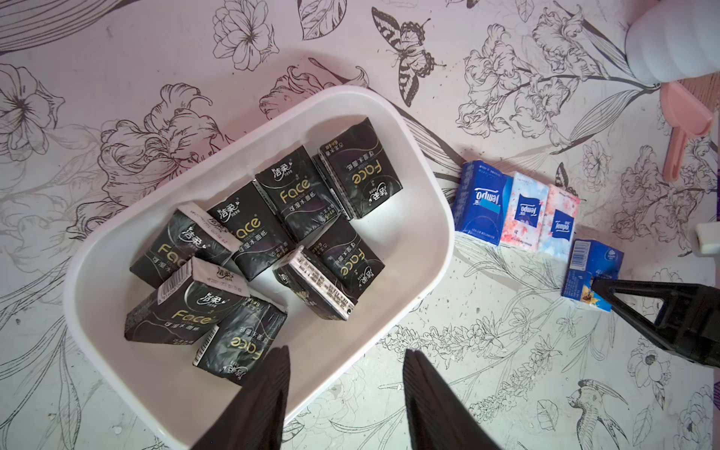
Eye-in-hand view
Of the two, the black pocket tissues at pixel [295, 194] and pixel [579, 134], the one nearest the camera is the black pocket tissues at pixel [295, 194].
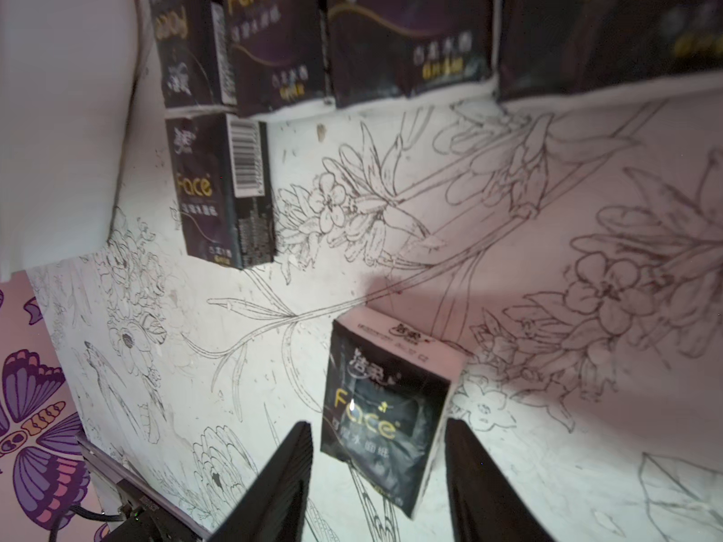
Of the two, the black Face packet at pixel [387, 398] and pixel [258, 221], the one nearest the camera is the black Face packet at pixel [387, 398].
